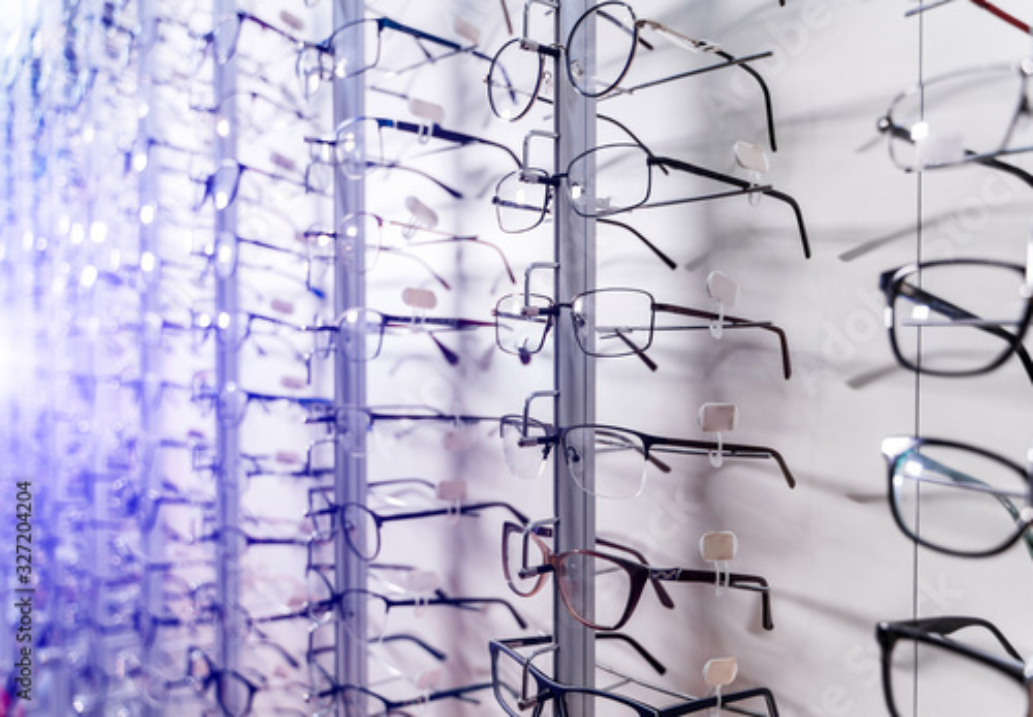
Determine the length of the eyeglass frame at (649, 186). approx. 153 mm
How much length does the eyeglasses at (612, 189) have? approx. 152 mm
Length of the dark brown eyeglass frame at (633, 350) (longest side)? approx. 149 mm
